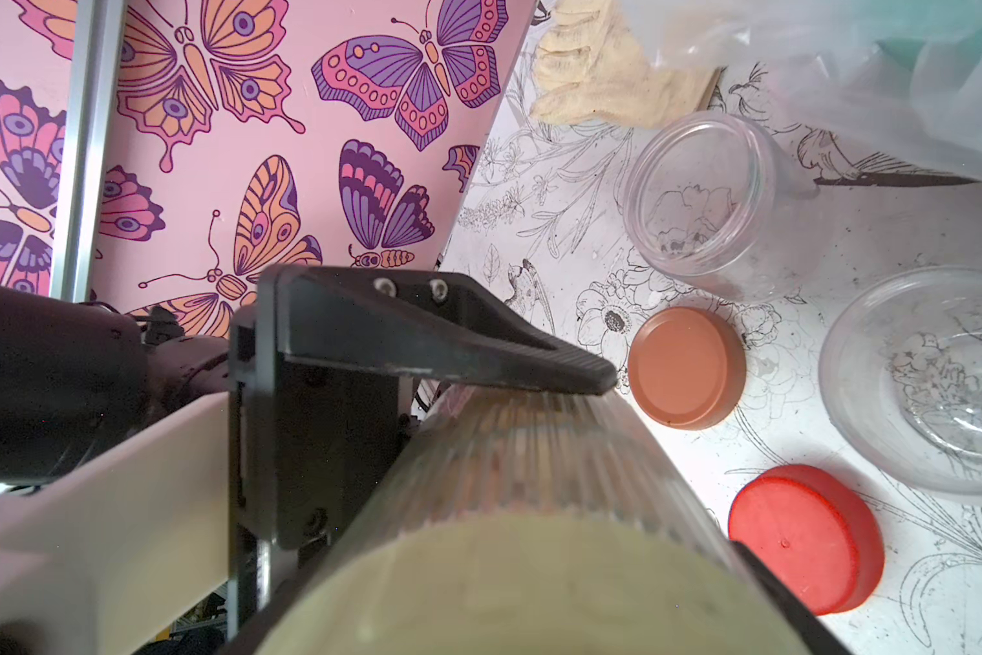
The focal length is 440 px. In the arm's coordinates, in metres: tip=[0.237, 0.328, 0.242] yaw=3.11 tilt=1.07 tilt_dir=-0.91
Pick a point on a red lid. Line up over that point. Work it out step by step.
Red lid: pixel (801, 520)
Going straight down, the gripper lands at: (836, 508)
Error right in the picture ≈ -0.017 m
Error up in the picture ≈ -0.007 m
Picture right, in the arm's axes = (cos(yaw), sin(yaw)) = (cos(3.11), sin(3.11)) = (-1.000, 0.032)
Picture up, in the arm's axes = (-sin(yaw), cos(yaw)) = (-0.032, -1.000)
Move = error right × picture right + error up × picture up = -0.017 × (-1.000, 0.032) + (-0.007) × (-0.032, -1.000) = (0.017, 0.006) m
New position = tip + move = (0.237, 0.328) + (0.017, 0.006) = (0.254, 0.334) m
Length of the move = √(0.017² + 0.006²) = 0.018 m
Already lined up (within 0.02 m)? 0.018 < 0.02, so yes
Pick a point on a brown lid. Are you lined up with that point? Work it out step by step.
Brown lid: pixel (684, 361)
Going straight down, the gripper lands at: (836, 508)
Error right in the picture ≈ -0.081 m
Error up in the picture ≈ 0.084 m
Picture right, in the arm's axes = (cos(yaw), sin(yaw)) = (cos(3.11), sin(3.11)) = (-1.000, 0.032)
Picture up, in the arm's axes = (-sin(yaw), cos(yaw)) = (-0.032, -1.000)
Move = error right × picture right + error up × picture up = -0.081 × (-1.000, 0.032) + 0.084 × (-0.032, -1.000) = (0.078, -0.087) m
New position = tip + move = (0.237, 0.328) + (0.078, -0.087) = (0.315, 0.241) m
Length of the move = √(0.078² + (-0.087)²) = 0.117 m
Lined up (within 0.02 m)? 0.117 ≥ 0.02, so no
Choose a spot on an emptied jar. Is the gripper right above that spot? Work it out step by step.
Emptied jar: pixel (728, 224)
Going straight down, the gripper lands at: (836, 508)
Error right in the picture ≈ -0.002 m
Error up in the picture ≈ 0.123 m
Picture right, in the arm's axes = (cos(yaw), sin(yaw)) = (cos(3.11), sin(3.11)) = (-1.000, 0.032)
Picture up, in the arm's axes = (-sin(yaw), cos(yaw)) = (-0.032, -1.000)
Move = error right × picture right + error up × picture up = -0.002 × (-1.000, 0.032) + 0.123 × (-0.032, -1.000) = (-0.002, -0.123) m
New position = tip + move = (0.237, 0.328) + (-0.002, -0.123) = (0.235, 0.205) m
Length of the move = √((-0.002)² + (-0.123)²) = 0.123 m
Lined up (within 0.02 m)? 0.123 ≥ 0.02, so no
